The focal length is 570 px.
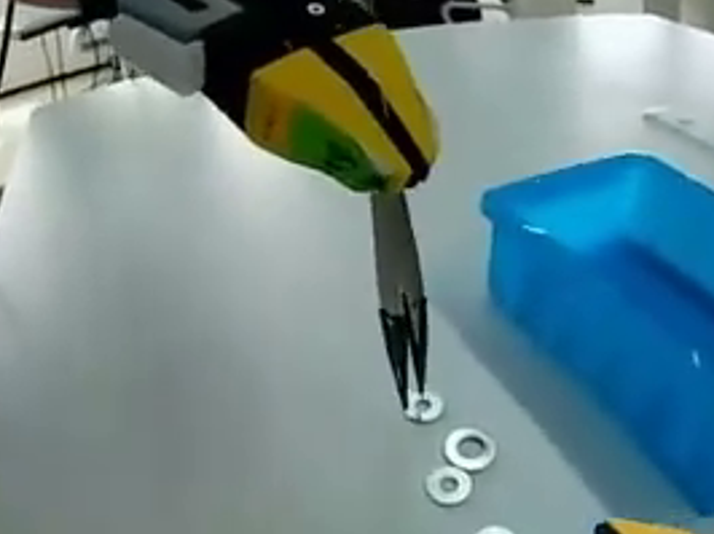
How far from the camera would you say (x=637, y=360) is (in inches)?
7.28

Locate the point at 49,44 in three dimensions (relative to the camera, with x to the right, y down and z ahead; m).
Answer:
(-2.136, -1.612, 3.377)

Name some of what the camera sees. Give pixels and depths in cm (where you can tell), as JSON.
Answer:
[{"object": "washer", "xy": [422, 406], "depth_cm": 21.7}, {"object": "tweezers", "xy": [395, 291]}]

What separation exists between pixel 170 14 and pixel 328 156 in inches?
2.40

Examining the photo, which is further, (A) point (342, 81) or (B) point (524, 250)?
(B) point (524, 250)

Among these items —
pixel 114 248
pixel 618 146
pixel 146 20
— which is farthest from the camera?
pixel 618 146

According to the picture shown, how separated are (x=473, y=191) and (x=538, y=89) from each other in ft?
0.831

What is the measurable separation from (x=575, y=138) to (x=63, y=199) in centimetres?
41.4

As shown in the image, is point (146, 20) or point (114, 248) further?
point (114, 248)

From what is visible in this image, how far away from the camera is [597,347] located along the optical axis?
205mm

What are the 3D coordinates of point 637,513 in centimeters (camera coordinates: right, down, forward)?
(10.0, 8.4, 16.7)

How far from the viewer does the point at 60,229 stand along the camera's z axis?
0.354 m

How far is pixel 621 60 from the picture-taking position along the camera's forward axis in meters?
0.661

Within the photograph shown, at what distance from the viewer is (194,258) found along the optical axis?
0.314m

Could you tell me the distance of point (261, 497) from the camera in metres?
0.183

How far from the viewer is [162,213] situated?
1.189 ft

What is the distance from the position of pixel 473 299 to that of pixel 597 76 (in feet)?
1.504

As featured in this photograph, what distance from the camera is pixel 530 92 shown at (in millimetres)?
539
